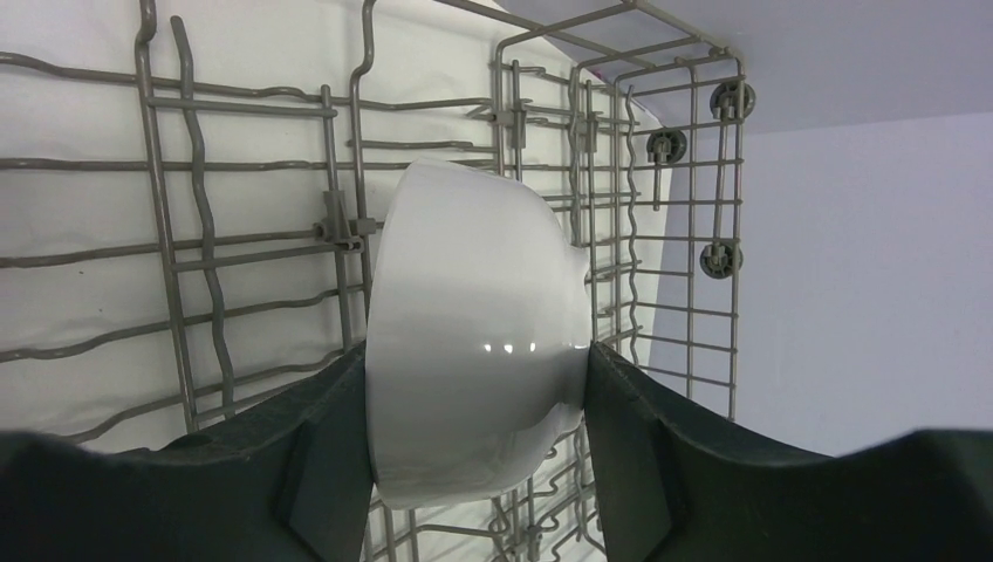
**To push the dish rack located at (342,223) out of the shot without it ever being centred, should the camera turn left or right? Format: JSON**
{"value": "right"}

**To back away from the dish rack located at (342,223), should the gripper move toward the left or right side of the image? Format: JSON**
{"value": "right"}

